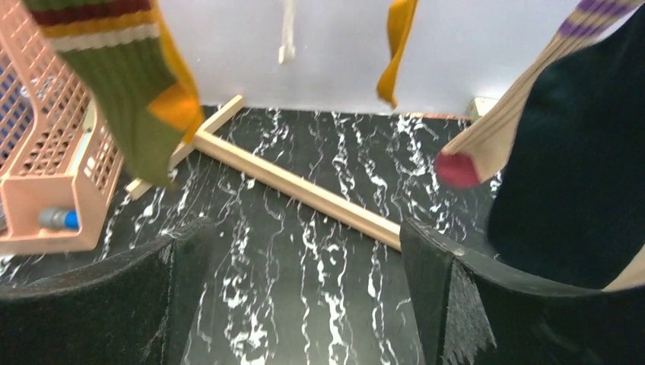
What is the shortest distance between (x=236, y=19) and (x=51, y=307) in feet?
1.904

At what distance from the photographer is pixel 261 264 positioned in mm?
460

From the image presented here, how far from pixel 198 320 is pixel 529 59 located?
27.87 inches

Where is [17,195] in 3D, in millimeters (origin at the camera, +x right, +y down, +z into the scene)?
(-392, 13, 419)

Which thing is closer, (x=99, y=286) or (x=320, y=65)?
(x=99, y=286)

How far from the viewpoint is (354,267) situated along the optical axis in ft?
1.532

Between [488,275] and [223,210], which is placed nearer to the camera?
[488,275]

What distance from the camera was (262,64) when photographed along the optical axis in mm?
606

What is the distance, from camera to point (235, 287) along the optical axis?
437 mm

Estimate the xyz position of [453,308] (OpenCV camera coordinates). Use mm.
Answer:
(36, 34, 91)

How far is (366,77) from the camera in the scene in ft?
2.084

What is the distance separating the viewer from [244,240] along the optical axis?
18.89 inches

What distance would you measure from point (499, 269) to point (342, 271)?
38.8 cm

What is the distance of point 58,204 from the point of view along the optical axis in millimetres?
452

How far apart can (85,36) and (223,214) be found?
0.311 meters

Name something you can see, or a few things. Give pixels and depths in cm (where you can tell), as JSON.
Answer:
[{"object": "olive sock", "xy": [125, 91], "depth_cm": 27.2}, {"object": "black sock", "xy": [577, 175]}]

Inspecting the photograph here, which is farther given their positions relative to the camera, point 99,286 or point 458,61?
point 458,61

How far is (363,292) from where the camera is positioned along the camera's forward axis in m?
0.445
